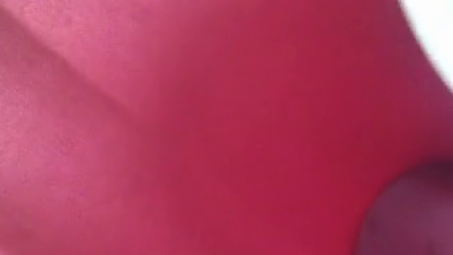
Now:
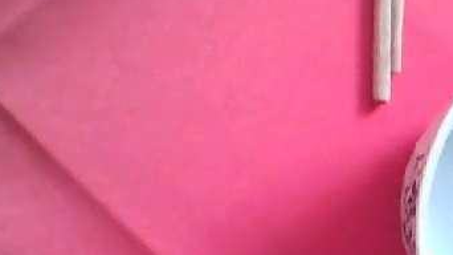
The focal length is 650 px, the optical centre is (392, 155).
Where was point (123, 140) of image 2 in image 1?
out of view
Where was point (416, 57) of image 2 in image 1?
out of view
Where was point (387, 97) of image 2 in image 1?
out of view
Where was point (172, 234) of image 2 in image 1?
out of view
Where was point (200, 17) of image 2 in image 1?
out of view
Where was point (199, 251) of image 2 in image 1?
out of view
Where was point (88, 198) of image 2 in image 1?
out of view
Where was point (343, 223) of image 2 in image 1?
out of view
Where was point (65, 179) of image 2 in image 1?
out of view
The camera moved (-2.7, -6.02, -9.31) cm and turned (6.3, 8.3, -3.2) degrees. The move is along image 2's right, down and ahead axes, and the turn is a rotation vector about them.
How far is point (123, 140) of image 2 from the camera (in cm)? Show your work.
Same point in image 1: out of view, so can't triangulate
Depth ≈ 21.9 cm
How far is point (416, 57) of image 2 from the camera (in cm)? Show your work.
Same point in image 1: out of view, so can't triangulate
Depth ≈ 27.4 cm
